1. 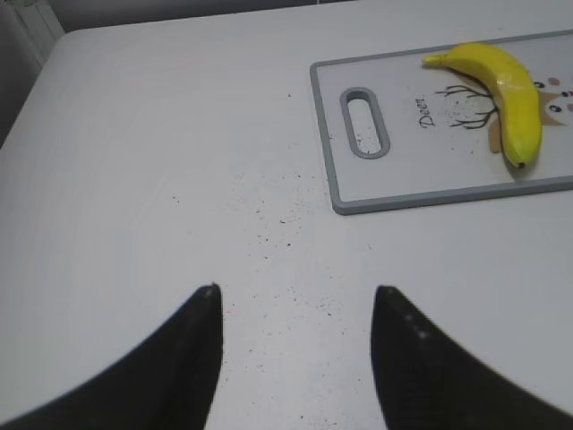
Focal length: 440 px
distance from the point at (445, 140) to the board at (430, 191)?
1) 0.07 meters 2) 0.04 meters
1
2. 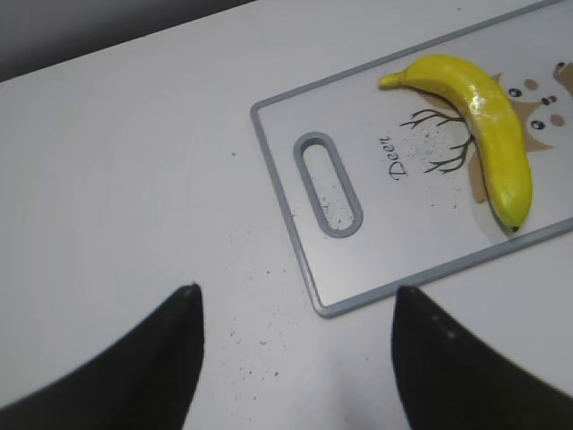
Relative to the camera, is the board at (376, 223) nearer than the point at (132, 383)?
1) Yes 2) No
2
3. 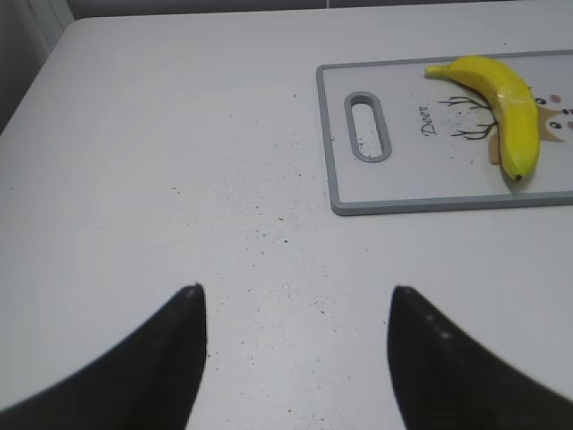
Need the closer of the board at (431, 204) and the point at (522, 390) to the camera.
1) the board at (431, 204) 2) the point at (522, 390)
2
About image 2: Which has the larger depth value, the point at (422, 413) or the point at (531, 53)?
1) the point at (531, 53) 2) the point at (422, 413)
1
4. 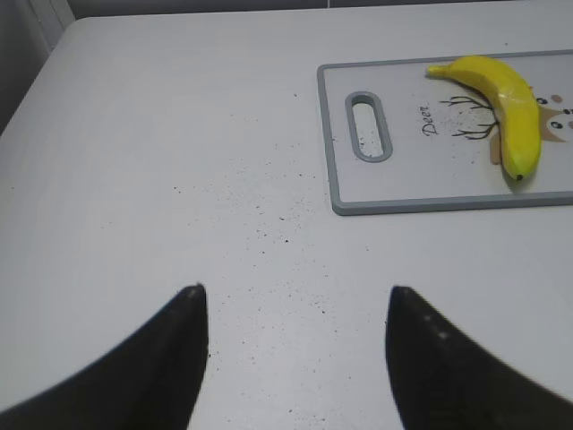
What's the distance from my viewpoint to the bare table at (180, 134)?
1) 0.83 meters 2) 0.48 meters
2
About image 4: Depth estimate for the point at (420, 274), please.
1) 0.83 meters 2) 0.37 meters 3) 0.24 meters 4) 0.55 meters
2
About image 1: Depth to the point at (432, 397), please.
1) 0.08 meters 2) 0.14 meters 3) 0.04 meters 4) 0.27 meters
1
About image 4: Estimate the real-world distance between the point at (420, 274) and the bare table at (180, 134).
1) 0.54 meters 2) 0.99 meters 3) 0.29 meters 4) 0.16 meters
3
